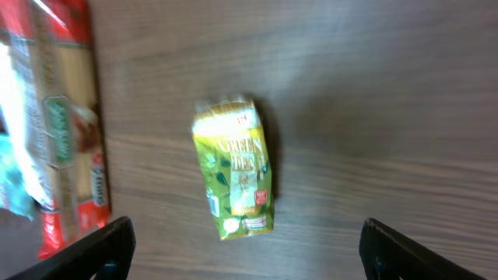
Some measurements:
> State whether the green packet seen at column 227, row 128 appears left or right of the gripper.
left
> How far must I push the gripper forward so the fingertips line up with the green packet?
12.6 cm
